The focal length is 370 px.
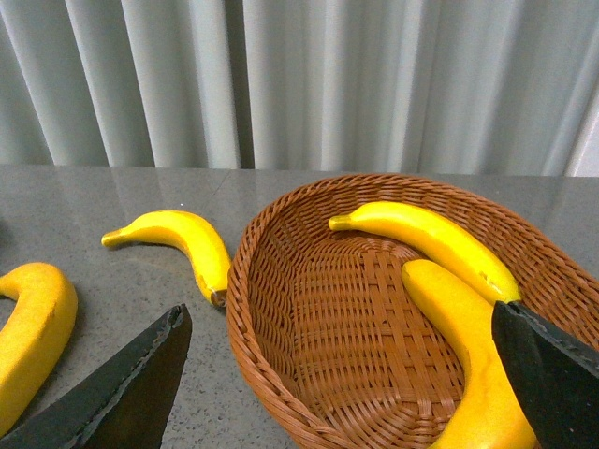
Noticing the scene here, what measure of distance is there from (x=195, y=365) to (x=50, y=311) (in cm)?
11.8

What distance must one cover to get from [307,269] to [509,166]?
46.1 cm

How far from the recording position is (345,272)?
0.356m

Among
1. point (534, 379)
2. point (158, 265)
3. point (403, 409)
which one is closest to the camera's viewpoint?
point (534, 379)

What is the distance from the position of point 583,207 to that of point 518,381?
53.1cm

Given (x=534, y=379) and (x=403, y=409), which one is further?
(x=403, y=409)

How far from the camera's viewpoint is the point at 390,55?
0.559 metres

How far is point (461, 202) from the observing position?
0.379 m

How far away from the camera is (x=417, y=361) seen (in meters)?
0.266

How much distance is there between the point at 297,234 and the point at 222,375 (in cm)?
16.2

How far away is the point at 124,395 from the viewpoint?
0.223 ft

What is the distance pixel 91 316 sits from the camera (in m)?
0.321

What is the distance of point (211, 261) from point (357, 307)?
0.441 feet

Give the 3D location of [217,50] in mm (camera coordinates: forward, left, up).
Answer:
(543, 121, 261)

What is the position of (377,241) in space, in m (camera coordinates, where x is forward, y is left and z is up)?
(0.399, -0.083, -0.014)

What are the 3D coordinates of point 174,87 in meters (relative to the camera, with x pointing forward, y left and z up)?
(0.599, 0.203, 0.229)

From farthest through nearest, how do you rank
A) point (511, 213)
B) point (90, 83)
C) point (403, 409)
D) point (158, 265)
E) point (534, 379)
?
1. point (90, 83)
2. point (158, 265)
3. point (511, 213)
4. point (403, 409)
5. point (534, 379)

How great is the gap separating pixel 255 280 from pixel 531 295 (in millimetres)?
222

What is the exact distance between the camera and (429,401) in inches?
9.40

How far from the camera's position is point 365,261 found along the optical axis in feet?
1.222

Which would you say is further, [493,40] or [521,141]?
[521,141]

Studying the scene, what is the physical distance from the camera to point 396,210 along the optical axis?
1.263ft

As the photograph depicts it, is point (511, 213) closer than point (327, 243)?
Yes
